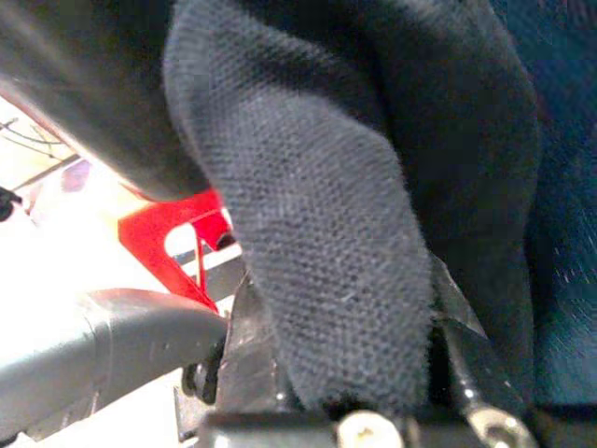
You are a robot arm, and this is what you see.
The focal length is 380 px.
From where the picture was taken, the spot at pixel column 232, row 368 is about 6 cm away.
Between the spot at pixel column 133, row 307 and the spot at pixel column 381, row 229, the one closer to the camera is the spot at pixel column 381, row 229.
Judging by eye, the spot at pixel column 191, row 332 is 40 cm from the camera.
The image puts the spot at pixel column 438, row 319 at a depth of 6 cm.
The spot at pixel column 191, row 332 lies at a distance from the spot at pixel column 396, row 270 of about 38 cm.
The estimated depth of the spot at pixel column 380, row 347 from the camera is 6 cm.
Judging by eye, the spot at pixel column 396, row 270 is 6 cm from the camera.
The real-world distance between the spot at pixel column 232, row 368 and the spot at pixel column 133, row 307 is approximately 31 cm.
